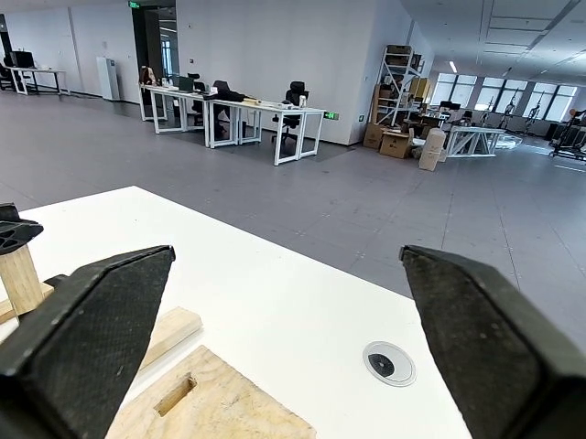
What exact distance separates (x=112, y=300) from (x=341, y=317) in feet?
1.124

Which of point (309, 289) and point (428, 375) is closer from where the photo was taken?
point (428, 375)

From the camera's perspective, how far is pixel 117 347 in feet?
0.225

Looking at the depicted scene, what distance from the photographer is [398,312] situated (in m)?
0.396

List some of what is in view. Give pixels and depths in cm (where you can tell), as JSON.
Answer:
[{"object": "short wooden crossbar", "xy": [21, 279], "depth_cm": 25.3}, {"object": "office desks", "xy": [240, 111]}]

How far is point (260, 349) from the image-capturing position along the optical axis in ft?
1.048

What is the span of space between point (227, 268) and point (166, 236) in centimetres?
15.0

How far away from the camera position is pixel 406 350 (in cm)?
33.9

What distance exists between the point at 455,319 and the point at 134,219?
1.978 ft

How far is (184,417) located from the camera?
0.223 m

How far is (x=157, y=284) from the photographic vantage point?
3.45 inches

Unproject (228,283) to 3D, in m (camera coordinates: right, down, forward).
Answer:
(-0.091, 0.069, 0.411)

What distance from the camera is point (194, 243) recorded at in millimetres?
495

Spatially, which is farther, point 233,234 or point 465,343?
point 233,234

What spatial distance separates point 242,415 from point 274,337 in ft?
0.370

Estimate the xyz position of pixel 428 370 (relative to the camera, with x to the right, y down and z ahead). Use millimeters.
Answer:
(157, 152, 317)

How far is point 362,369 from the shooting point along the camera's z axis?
31.0 centimetres

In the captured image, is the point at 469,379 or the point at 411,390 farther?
the point at 411,390
